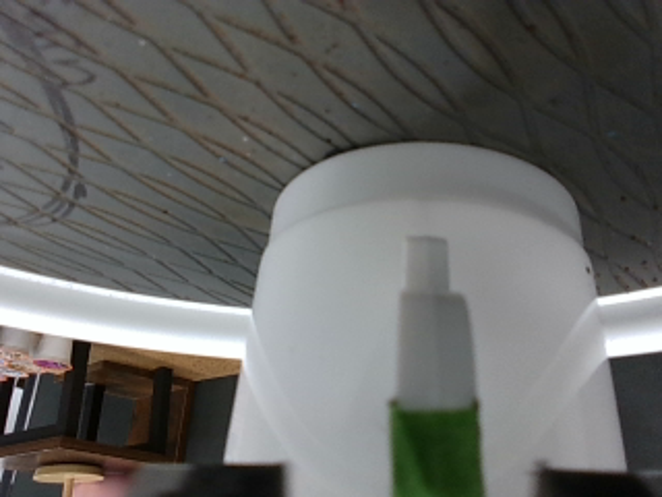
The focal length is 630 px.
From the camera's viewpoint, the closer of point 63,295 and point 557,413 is point 557,413.
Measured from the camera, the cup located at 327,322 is 9.9 cm away.
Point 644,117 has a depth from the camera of 10.0 cm.
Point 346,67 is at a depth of 9.5 cm.
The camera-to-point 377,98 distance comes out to 10.0 cm.
